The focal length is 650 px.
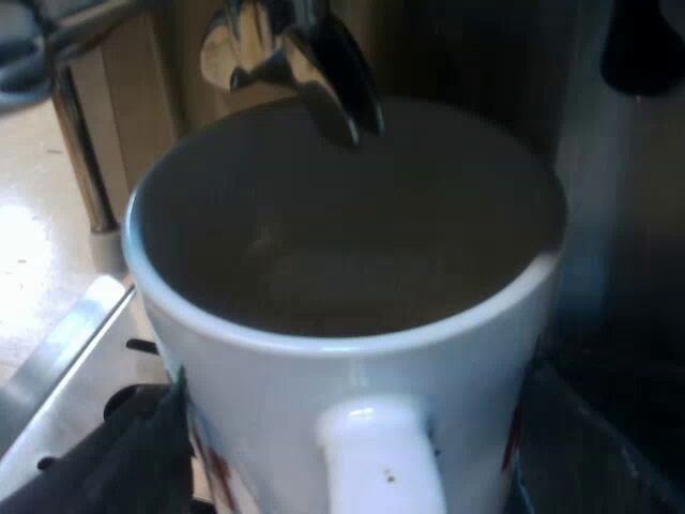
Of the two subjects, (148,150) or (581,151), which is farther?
(148,150)

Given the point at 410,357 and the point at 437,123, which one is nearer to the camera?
the point at 410,357

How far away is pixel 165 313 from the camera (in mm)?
106

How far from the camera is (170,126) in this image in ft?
0.614

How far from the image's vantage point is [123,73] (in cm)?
17.9

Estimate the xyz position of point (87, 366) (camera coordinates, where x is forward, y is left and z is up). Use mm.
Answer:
(220, 89, -33)

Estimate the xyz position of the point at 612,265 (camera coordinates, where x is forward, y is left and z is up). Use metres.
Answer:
(0.180, -0.071, 0.001)

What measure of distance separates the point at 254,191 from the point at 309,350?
0.065 m

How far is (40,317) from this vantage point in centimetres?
31.8

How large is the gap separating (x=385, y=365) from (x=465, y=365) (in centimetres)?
1.4

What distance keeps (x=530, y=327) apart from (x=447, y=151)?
0.169ft

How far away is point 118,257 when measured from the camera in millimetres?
213

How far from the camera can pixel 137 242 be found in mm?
118

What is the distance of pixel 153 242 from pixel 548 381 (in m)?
0.075

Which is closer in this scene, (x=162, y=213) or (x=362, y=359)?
(x=362, y=359)

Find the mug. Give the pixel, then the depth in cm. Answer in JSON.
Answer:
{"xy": [267, 375], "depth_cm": 9.9}

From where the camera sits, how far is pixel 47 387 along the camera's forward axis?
216 mm

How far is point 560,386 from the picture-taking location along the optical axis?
103 mm
